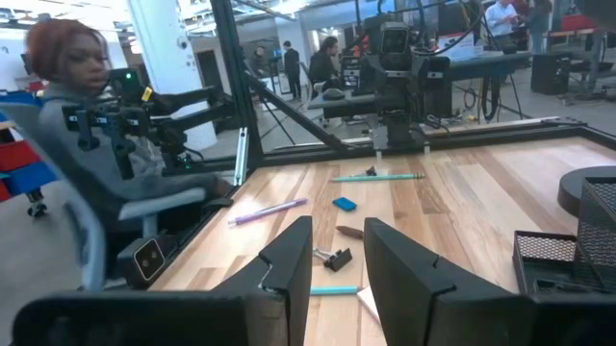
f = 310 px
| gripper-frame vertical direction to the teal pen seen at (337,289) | down |
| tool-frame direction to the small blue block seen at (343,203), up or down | down |
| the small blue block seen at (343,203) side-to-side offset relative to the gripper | right by 46 mm |
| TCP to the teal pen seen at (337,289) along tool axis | 181 mm |
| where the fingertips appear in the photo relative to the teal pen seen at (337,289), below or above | above |
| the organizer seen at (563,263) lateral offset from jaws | right by 253 mm |
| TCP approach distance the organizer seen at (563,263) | 172 mm |
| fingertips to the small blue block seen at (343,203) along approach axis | 384 mm |
